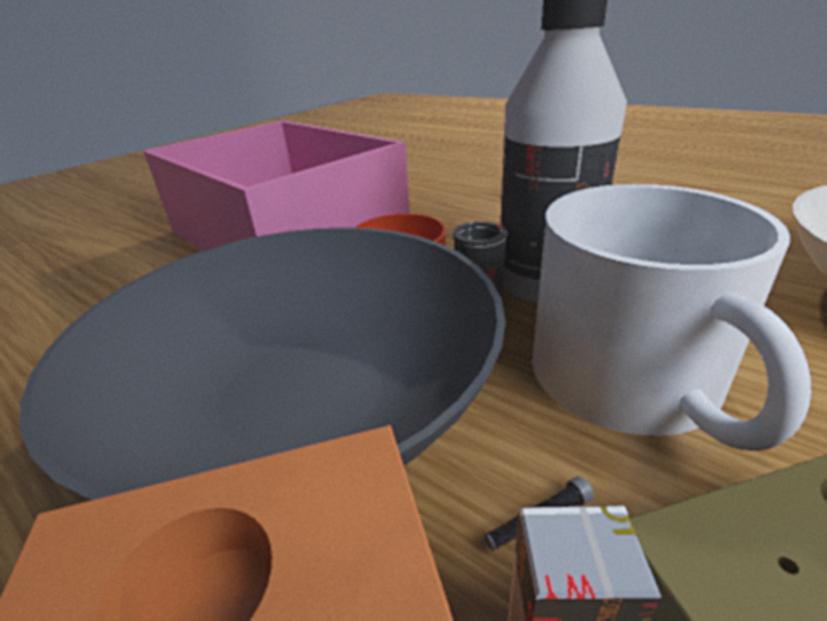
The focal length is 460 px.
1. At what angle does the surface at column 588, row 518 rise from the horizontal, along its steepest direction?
~0°.
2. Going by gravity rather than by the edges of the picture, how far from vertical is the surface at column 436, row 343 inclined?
~52°.
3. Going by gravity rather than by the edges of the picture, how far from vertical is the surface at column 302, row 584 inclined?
~90°.
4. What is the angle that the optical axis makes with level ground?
~33°.
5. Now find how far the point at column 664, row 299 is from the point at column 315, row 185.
~8.8 inches.
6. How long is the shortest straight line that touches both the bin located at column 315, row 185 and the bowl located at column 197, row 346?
~0.5 inches.
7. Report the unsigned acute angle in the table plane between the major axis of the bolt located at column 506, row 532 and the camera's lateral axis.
~27°.
